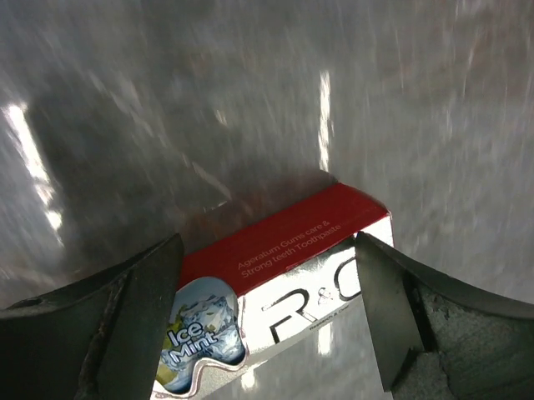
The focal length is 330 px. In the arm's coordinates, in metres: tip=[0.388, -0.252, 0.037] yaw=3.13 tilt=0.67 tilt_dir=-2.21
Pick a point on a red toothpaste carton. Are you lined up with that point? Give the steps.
Red toothpaste carton: pixel (275, 281)
Going straight down, the gripper lands at: (250, 224)
Offset right in the picture ≈ -0.002 m
Offset up in the picture ≈ -0.014 m
Picture right, in the arm's axes = (cos(yaw), sin(yaw)) = (cos(3.13), sin(3.13)) = (-1.000, 0.012)
Picture up, in the arm's axes = (-sin(yaw), cos(yaw)) = (-0.012, -1.000)
Move = offset right × picture right + offset up × picture up = -0.002 × (-1.000, 0.012) + (-0.014) × (-0.012, -1.000) = (0.002, 0.014) m
Goal = tip + move = (0.388, -0.252) + (0.002, 0.014) = (0.390, -0.238) m
Length of the move = √(0.002² + 0.014²) = 0.014 m
Lined up (within 0.02 m)? 0.014 < 0.02, so yes
